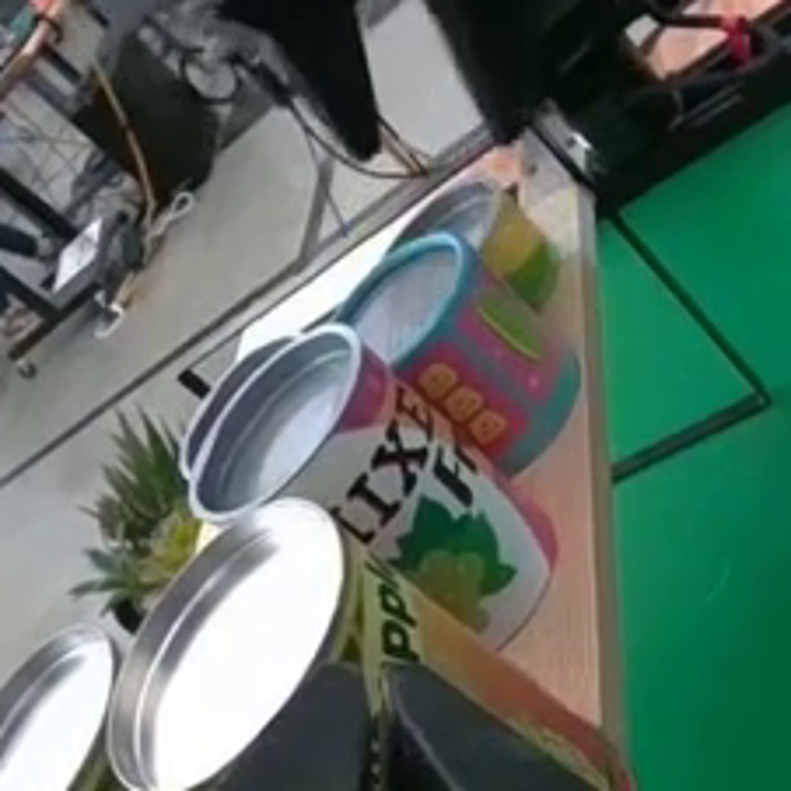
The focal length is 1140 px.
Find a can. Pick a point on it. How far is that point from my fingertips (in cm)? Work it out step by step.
Where the fingertips would meet: at (374, 713), depth: about 11.0 cm
Can: at (435, 313), depth: about 33.3 cm
Ahead = object depth - fingertip depth = 33.3 - 11.0 = 22.3 cm
Right of the fingertips: about 3.9 cm
Down from the fingertips: about -7.8 cm
Distance = sqrt(ahead^2 + right^2 + down^2) = sqrt(22.3^2 + 3.9^2 + (-7.8)^2) = 23.9 cm
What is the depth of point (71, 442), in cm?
377.6
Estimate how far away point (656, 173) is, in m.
0.650
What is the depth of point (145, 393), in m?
3.539
